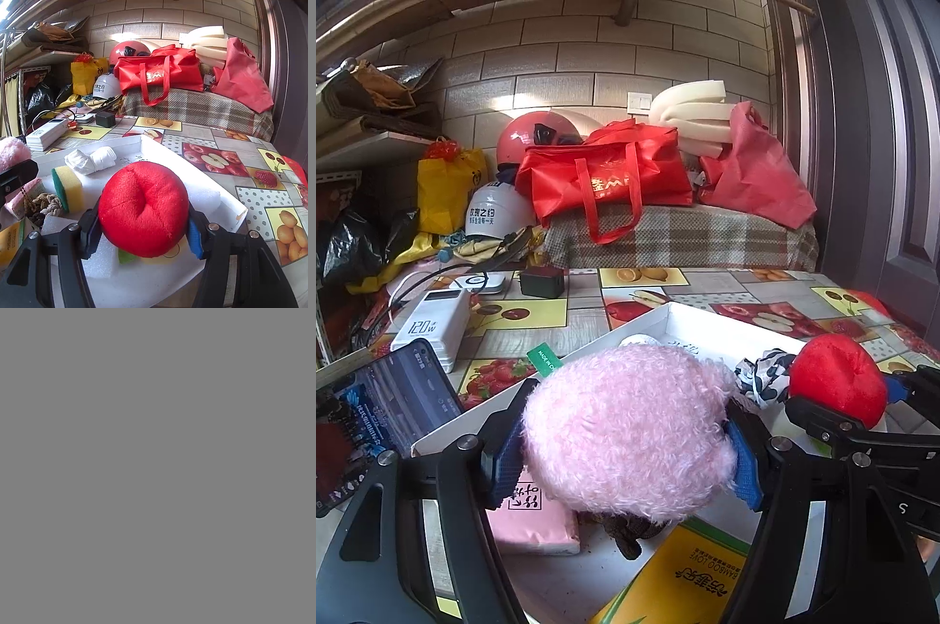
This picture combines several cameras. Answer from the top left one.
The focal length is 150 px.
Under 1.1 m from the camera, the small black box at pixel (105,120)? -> Yep.
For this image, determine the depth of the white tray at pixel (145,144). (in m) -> 0.297 m.
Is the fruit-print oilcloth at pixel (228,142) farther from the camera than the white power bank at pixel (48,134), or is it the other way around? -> The fruit-print oilcloth.
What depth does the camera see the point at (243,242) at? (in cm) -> 6.3 cm.
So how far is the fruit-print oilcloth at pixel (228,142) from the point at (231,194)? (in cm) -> 23.7 cm.
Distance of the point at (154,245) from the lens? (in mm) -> 71 mm.
